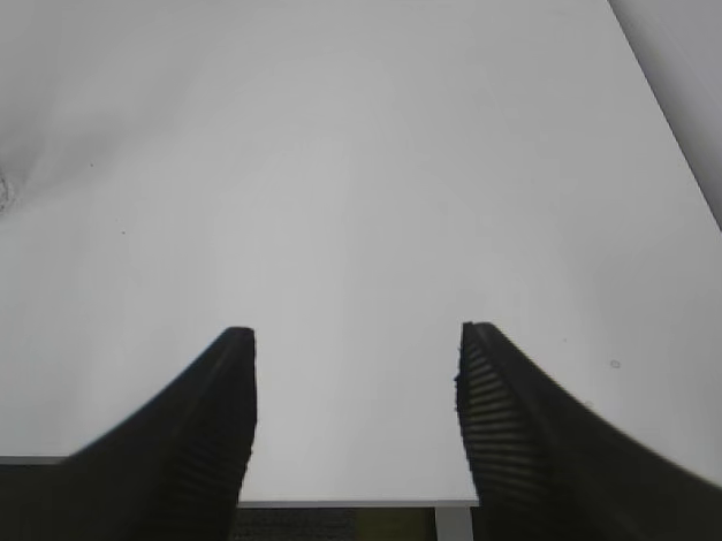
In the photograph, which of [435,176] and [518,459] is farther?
[435,176]

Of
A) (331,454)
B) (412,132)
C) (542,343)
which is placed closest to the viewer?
(331,454)

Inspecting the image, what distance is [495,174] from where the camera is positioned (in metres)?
0.483

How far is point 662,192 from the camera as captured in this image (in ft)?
1.564

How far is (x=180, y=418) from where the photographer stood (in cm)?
8.4

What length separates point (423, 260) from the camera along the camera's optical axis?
0.428 meters

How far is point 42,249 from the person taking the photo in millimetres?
415

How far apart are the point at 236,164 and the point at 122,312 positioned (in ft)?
0.513

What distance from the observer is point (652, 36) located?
579 millimetres

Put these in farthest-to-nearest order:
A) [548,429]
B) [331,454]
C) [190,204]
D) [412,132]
[412,132], [190,204], [331,454], [548,429]

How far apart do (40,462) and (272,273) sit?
181 millimetres

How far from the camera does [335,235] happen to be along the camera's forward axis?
43.8 centimetres

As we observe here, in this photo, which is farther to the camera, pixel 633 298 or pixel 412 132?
pixel 412 132

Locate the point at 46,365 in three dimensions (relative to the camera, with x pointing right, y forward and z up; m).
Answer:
(-0.199, 0.365, -0.060)

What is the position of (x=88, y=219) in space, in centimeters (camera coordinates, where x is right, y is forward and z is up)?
(-20.7, 43.2, 3.9)

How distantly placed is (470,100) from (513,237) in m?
0.166

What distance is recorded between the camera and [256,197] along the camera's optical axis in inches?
17.90

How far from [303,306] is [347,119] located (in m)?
0.202

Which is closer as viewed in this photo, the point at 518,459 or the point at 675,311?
the point at 518,459

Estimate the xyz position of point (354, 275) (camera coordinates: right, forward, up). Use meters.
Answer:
(-0.005, 0.417, -0.004)

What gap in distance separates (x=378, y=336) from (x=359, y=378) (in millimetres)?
33

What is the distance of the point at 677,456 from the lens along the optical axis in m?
0.355
